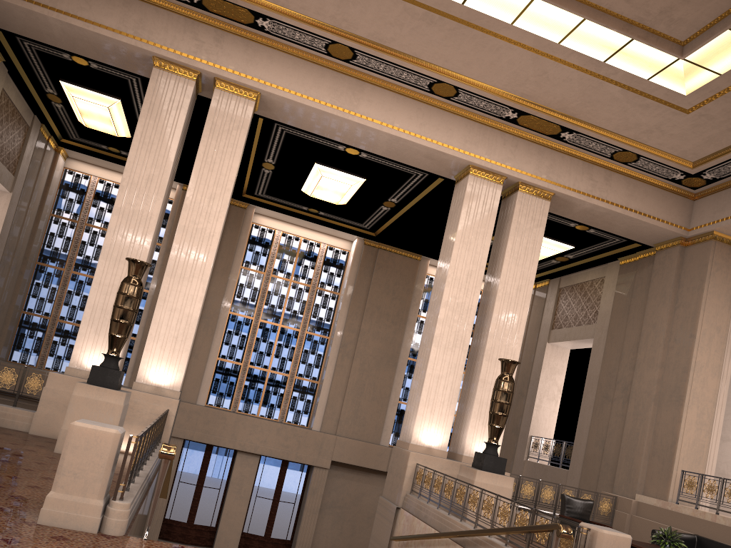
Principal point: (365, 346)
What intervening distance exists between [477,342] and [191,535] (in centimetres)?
962

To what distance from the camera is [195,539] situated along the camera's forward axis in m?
16.7

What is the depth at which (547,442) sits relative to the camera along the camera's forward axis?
674 inches

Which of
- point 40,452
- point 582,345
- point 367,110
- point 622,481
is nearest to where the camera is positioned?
point 40,452

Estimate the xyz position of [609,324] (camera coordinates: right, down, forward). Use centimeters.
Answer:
(570, -51, 1471)

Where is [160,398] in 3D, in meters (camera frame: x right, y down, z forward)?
(-3.22, 0.82, 9.88)

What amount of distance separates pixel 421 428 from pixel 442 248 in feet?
11.5

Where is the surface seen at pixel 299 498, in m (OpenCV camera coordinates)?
(-1.84, 4.24, 17.52)

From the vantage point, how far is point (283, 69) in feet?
35.3

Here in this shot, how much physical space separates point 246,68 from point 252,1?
1.08 m

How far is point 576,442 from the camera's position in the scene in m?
14.8

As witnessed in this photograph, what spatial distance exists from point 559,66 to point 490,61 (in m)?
1.08

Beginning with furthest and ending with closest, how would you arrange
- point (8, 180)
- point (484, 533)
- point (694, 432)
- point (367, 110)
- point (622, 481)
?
point (8, 180) > point (622, 481) > point (694, 432) > point (367, 110) > point (484, 533)

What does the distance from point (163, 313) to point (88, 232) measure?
8246 mm

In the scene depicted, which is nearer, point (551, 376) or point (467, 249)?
point (467, 249)

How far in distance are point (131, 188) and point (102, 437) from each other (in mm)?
6398

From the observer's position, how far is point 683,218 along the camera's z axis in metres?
12.7

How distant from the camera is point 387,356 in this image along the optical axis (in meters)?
18.1

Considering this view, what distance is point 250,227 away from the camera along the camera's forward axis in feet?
59.0

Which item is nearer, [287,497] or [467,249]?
[467,249]

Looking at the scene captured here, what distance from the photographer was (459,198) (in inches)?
470

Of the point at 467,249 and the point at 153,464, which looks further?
the point at 467,249

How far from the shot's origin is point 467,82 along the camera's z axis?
35.0 feet
